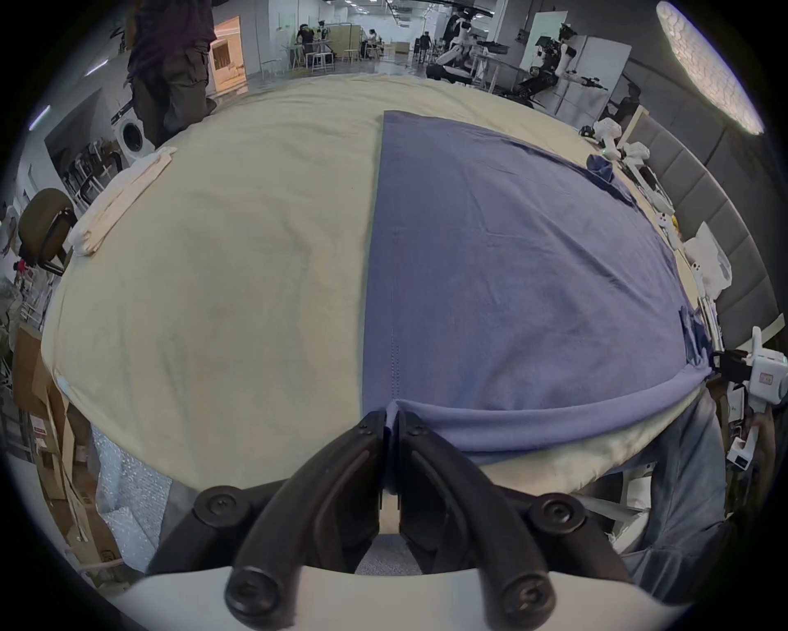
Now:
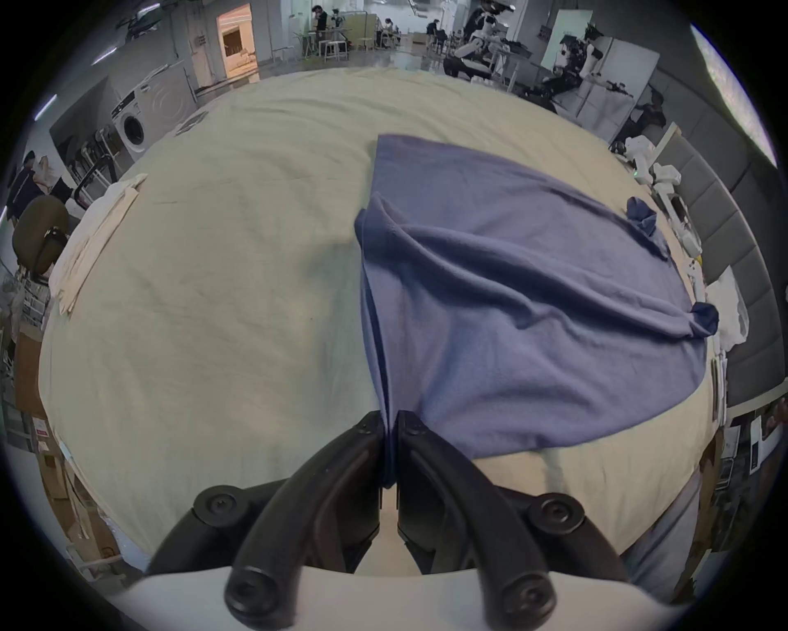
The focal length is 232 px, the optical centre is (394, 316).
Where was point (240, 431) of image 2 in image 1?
[297, 254]
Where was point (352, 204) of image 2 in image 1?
[377, 145]
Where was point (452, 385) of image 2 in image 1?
[459, 224]
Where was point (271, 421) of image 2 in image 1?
[326, 243]
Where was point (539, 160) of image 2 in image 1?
[510, 132]
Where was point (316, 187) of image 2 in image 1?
[348, 137]
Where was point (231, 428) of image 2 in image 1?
[288, 254]
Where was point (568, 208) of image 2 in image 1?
[533, 158]
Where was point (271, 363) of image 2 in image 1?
[329, 212]
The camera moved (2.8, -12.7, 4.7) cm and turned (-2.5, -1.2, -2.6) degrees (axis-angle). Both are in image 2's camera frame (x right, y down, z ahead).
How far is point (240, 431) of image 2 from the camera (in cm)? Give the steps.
Same point in image 1: (297, 254)
Lens distortion: too large to triangulate
Depth ≈ 11.1 cm
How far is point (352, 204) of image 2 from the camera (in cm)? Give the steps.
Same point in image 1: (377, 145)
Lens distortion: too large to triangulate
Depth ≈ 18.1 cm
